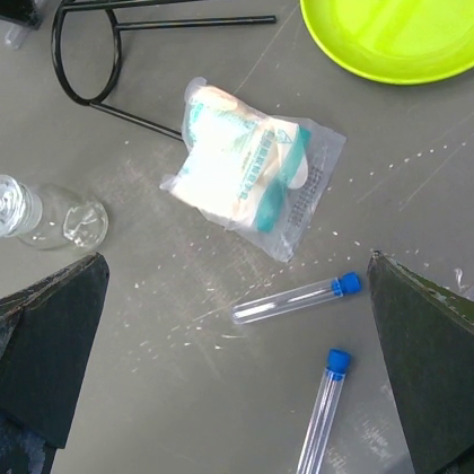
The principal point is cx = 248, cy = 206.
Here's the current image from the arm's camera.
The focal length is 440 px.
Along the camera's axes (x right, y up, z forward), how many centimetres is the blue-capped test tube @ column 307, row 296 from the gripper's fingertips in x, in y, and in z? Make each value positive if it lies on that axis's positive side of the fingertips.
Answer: 4.4, -4.0, 14.8
